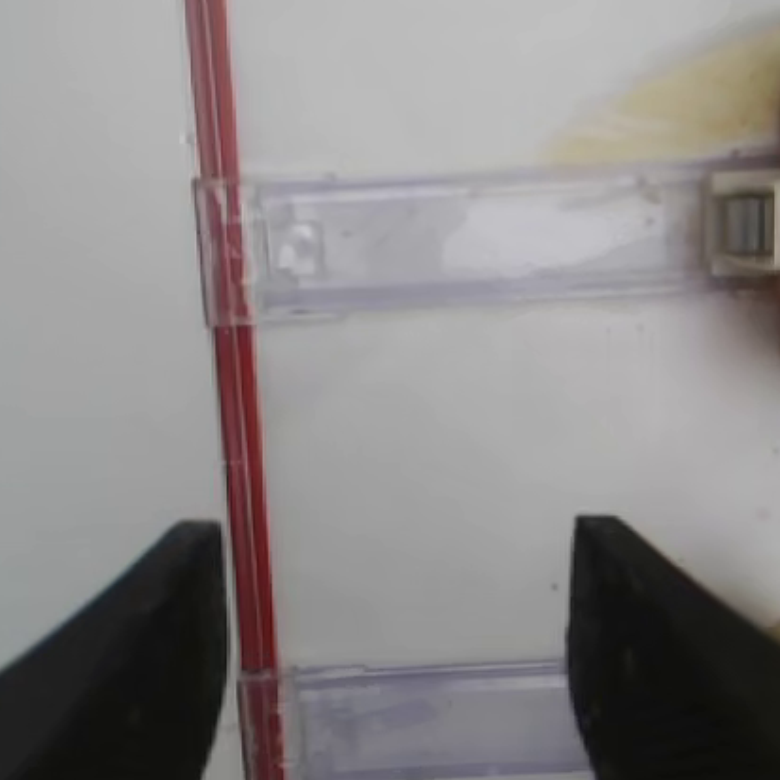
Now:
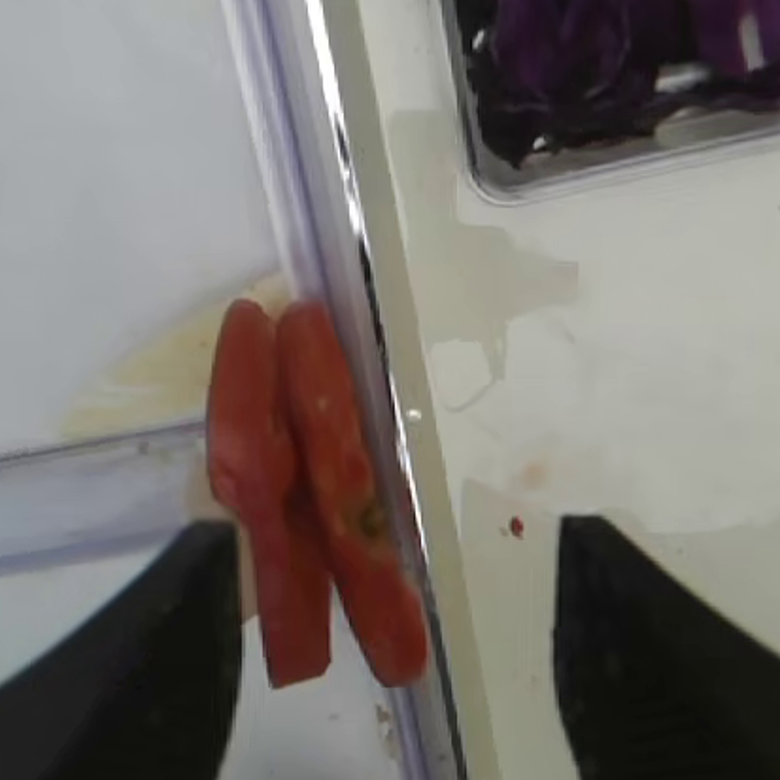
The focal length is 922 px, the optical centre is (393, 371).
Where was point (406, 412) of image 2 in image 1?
out of view
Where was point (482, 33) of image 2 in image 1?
out of view
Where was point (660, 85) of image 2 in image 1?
out of view
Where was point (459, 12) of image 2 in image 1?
out of view
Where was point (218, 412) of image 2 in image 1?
out of view
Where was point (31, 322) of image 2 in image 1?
[550, 35]
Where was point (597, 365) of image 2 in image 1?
out of view
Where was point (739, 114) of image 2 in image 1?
out of view
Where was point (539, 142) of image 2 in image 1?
out of view
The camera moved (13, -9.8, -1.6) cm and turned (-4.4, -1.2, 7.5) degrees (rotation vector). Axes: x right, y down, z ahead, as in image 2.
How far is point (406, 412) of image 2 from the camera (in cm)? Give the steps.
Same point in image 1: out of view, so can't triangulate
Depth ≈ 25.4 cm
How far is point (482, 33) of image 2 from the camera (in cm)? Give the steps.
Same point in image 1: out of view, so can't triangulate
Depth ≈ 19.3 cm
